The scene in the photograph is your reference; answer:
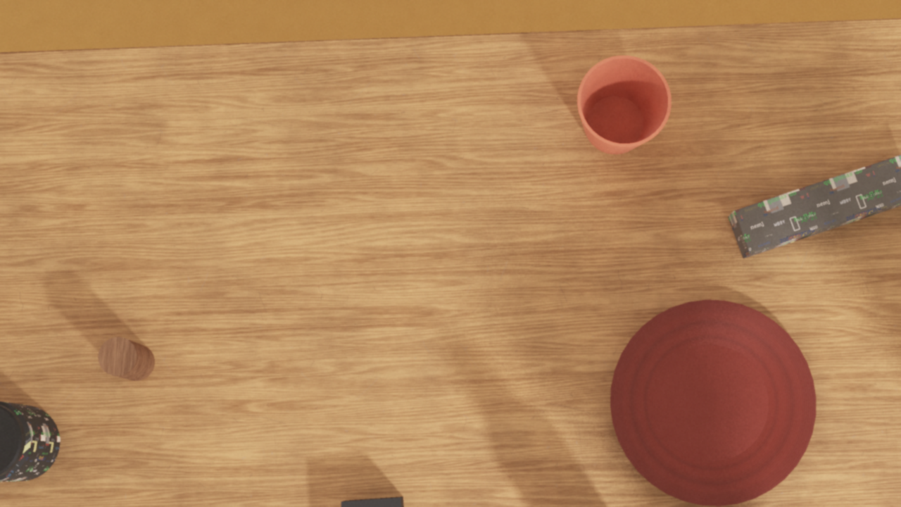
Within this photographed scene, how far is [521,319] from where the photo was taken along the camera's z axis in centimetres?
149.0

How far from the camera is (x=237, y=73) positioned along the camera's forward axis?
5.021 feet

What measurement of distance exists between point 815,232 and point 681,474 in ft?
0.893

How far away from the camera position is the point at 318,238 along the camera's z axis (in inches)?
59.24

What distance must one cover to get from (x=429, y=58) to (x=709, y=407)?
0.450m

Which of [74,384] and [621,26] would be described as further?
[621,26]

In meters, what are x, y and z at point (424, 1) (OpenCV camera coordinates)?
(-0.040, -0.383, 2.274)

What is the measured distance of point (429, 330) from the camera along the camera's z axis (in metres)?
1.490

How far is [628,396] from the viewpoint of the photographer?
1.464 metres

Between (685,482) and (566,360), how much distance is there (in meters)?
0.165

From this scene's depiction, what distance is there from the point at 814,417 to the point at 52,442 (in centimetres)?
73.9

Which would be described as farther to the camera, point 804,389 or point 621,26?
point 621,26

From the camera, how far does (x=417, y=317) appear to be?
1.492 metres

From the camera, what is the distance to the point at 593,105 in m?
1.514

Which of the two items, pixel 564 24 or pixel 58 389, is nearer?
pixel 58 389

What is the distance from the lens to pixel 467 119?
1.520 meters

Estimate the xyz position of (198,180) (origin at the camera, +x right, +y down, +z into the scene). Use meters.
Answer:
(-0.255, -0.074, 1.515)
